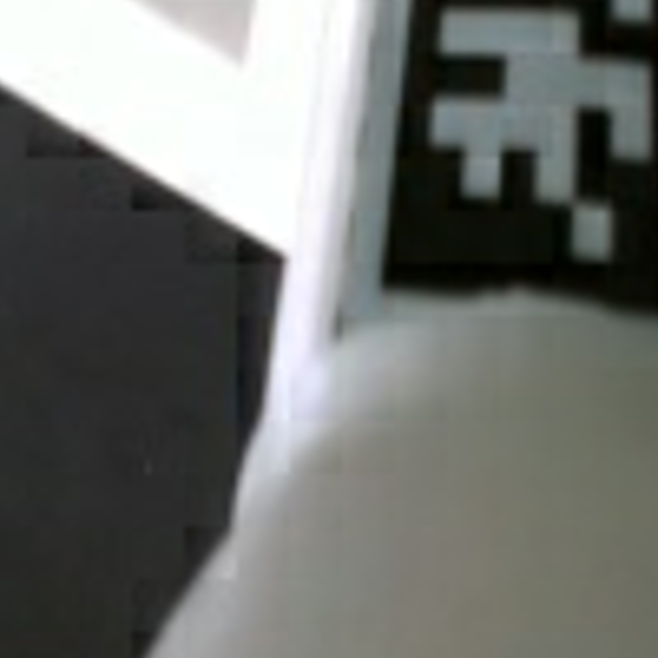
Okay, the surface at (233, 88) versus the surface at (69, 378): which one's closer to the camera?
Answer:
The surface at (233, 88)
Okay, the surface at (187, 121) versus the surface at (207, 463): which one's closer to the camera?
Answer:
The surface at (187, 121)
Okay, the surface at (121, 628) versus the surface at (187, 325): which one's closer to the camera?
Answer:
The surface at (187, 325)
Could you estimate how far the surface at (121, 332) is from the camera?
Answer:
24.7 cm
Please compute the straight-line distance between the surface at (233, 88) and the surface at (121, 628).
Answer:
16.5 cm
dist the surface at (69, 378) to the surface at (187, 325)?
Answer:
3.5 cm
